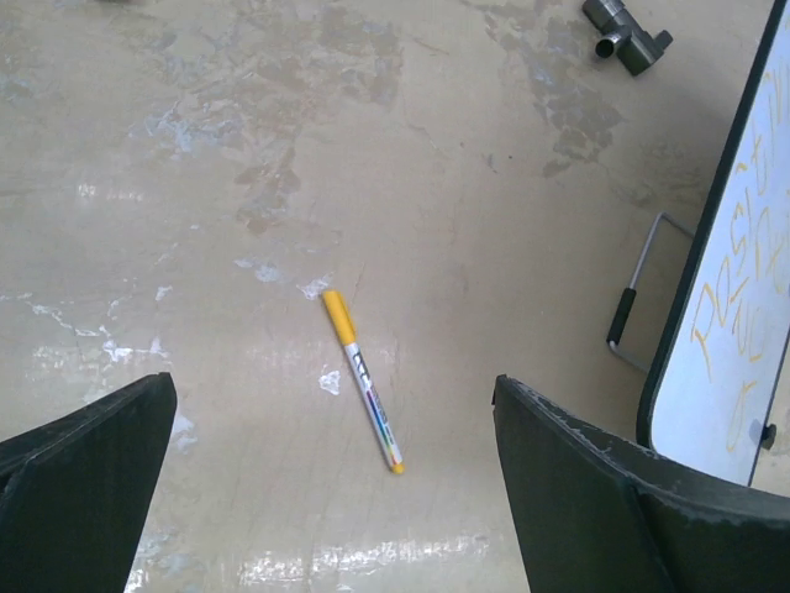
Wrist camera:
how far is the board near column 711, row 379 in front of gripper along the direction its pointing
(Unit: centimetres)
9.0 cm
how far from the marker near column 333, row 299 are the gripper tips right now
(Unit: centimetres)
24.4 cm
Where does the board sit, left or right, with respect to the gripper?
right
